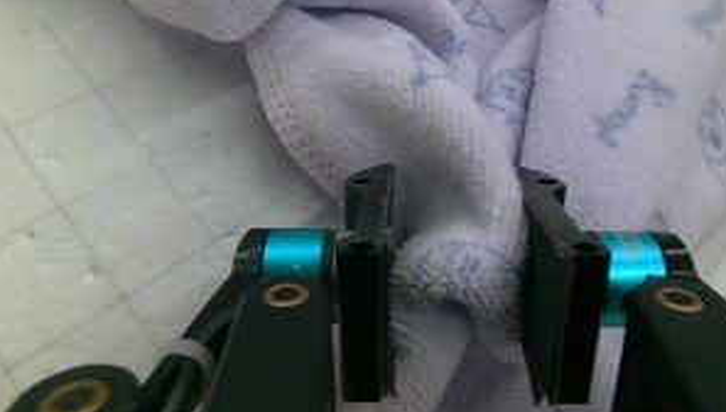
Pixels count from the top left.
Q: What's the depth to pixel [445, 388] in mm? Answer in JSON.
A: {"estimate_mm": 86}
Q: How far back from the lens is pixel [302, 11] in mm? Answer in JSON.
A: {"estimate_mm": 118}
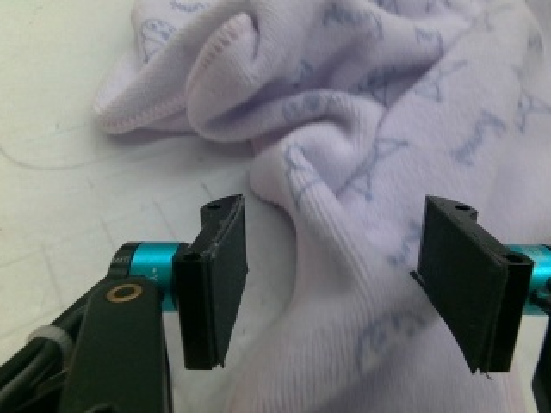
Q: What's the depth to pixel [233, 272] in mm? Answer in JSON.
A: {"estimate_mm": 86}
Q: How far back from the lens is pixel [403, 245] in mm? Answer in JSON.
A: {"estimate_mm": 104}
